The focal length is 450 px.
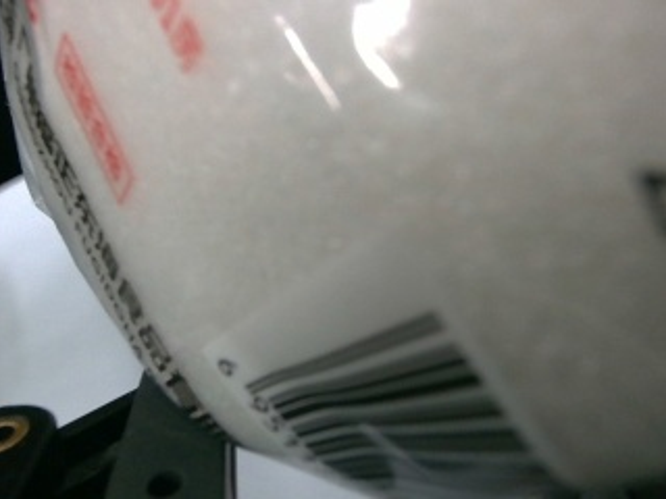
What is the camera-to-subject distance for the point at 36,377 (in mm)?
207

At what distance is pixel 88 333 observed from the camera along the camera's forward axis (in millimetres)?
216

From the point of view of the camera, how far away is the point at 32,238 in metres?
0.286

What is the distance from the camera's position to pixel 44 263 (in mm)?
265

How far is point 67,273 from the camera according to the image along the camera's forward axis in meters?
0.252

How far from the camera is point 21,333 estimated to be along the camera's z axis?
229 mm

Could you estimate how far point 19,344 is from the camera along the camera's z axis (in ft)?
0.737
